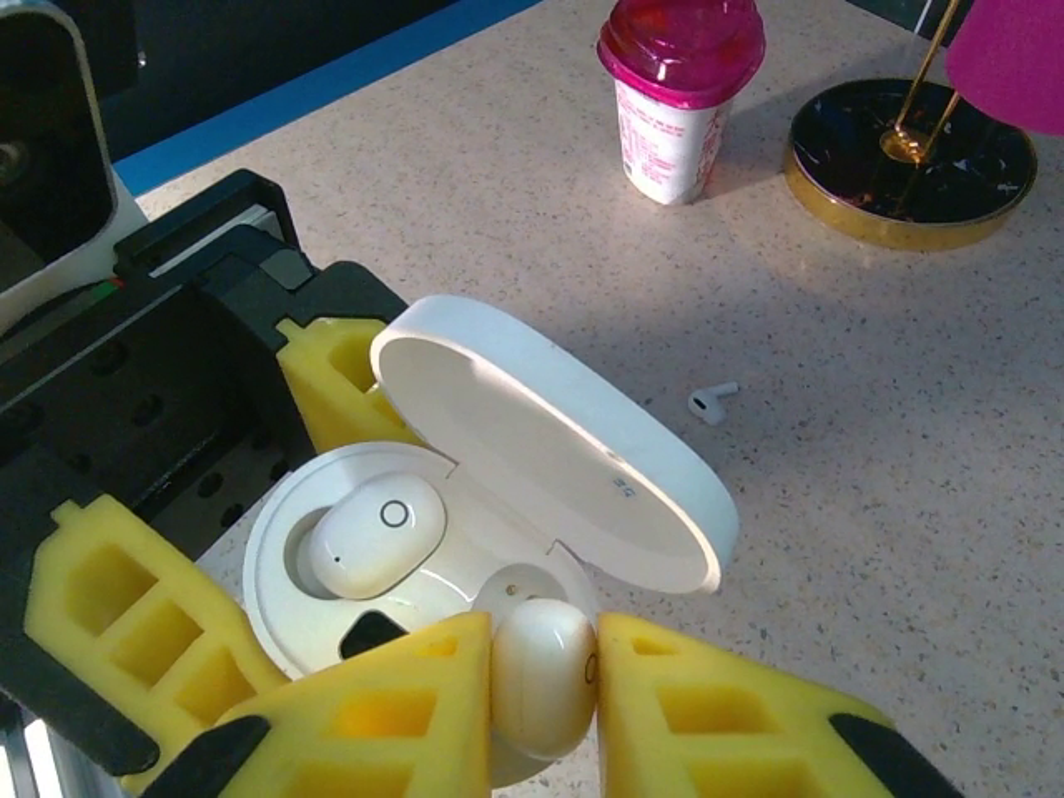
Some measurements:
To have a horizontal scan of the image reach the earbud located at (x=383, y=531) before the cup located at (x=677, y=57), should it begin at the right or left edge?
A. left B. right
A. left

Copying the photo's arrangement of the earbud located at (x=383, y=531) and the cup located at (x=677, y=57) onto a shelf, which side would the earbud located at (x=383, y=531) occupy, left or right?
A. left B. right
A. left

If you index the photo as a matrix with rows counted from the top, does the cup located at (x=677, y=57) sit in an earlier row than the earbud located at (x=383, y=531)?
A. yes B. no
A. yes

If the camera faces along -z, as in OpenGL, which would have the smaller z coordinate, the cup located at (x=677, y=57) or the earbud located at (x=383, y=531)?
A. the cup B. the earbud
A. the cup

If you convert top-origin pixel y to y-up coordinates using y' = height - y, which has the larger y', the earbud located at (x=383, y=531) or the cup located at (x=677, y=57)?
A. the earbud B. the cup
B. the cup

